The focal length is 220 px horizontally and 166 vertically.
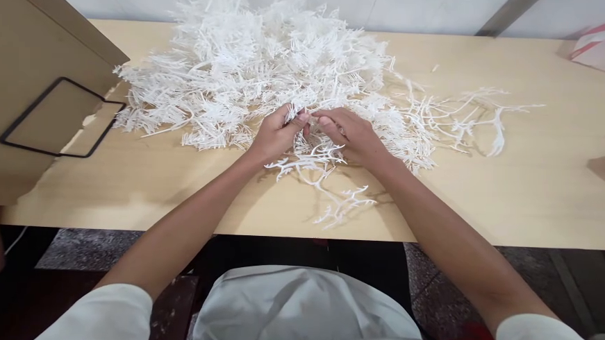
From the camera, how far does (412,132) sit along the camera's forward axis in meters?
0.390

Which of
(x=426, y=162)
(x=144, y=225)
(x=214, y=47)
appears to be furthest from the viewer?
(x=426, y=162)

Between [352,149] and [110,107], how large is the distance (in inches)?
18.33

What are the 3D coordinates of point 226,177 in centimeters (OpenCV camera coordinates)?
(-10.4, 1.1, 30.4)

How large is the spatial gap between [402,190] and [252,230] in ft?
0.743

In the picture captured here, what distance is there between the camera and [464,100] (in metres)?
0.406

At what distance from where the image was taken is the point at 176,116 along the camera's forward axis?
34.9 centimetres

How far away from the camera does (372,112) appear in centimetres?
36.7

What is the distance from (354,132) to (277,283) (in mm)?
357

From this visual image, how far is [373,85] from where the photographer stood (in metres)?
0.404

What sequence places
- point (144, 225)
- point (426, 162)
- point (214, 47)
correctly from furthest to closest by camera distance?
point (426, 162)
point (144, 225)
point (214, 47)

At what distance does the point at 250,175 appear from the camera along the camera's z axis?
31.3 centimetres

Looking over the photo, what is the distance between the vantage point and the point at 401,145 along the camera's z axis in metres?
0.381

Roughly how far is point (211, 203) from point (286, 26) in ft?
1.295

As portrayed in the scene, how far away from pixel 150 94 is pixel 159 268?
0.324 m

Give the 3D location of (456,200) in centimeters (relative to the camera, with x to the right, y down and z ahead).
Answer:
(23.7, 6.0, 36.0)

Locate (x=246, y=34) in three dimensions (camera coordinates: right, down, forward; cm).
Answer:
(-8.5, -27.2, 29.2)

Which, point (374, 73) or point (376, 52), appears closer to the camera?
point (376, 52)

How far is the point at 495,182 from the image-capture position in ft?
1.231

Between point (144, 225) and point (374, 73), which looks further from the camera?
point (374, 73)

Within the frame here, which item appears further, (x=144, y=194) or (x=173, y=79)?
(x=144, y=194)

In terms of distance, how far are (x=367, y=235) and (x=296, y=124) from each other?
0.236 m

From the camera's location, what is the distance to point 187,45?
1.013ft
